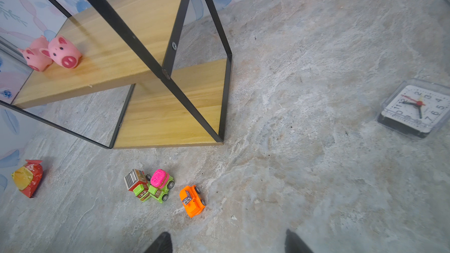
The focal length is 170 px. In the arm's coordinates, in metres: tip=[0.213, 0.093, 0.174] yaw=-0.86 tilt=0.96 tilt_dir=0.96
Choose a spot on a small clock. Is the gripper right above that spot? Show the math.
Small clock: at (423, 103)
Going straight down, the gripper lands at: (266, 235)
Gap right in the image: about 0.213 m
Gap up in the image: about 0.137 m
Image right, in the arm's axes = (cos(yaw), sin(yaw)) = (cos(-0.86), sin(-0.86)) = (0.652, -0.758)
Image up, in the arm's axes = (-sin(yaw), cos(yaw)) = (0.758, 0.652)
Move = gap right * image right + gap up * image up = 0.213 * (0.652, -0.758) + 0.137 * (0.758, 0.652) = (0.243, -0.072) m
Target = tip + move = (0.213, 0.093) + (0.243, -0.072) = (0.456, 0.021) m
Length of the move = sqrt(0.243^2 + (-0.072)^2) = 0.253 m
Lined up (within 0.02 m)? 0.253 >= 0.02, so no
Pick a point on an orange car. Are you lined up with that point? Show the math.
Orange car: at (194, 205)
Going straight down, the gripper lands at: (266, 235)
Gap right in the image: about -0.103 m
Gap up in the image: about 0.041 m
Image right, in the arm's axes = (cos(yaw), sin(yaw)) = (cos(-0.86), sin(-0.86)) = (0.652, -0.758)
Image up, in the arm's axes = (-sin(yaw), cos(yaw)) = (0.758, 0.652)
Move = gap right * image right + gap up * image up = -0.103 * (0.652, -0.758) + 0.041 * (0.758, 0.652) = (-0.036, 0.105) m
Target = tip + move = (0.213, 0.093) + (-0.036, 0.105) = (0.177, 0.198) m
Length of the move = sqrt((-0.036)^2 + 0.105^2) = 0.111 m
Lined up (within 0.02 m)? 0.111 >= 0.02, so no
